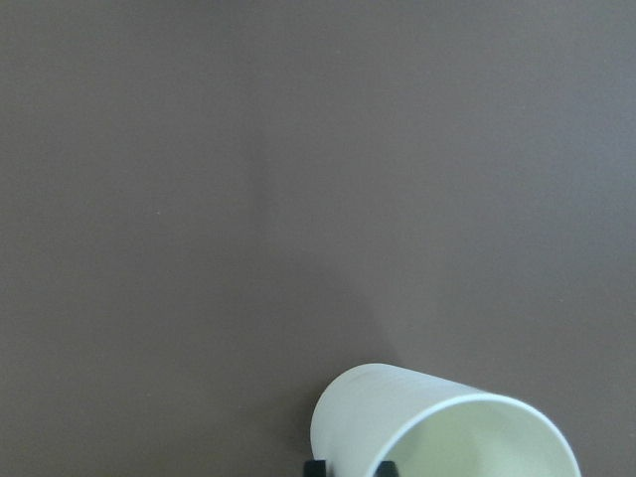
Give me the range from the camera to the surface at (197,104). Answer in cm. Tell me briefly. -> Looks like 21.6 cm.
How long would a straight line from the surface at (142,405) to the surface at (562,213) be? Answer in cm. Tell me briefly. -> approx 22.4 cm
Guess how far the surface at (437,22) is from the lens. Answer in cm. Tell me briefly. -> Estimated at 22.8 cm.
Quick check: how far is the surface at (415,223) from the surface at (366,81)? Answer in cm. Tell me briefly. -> They're about 7.3 cm apart.
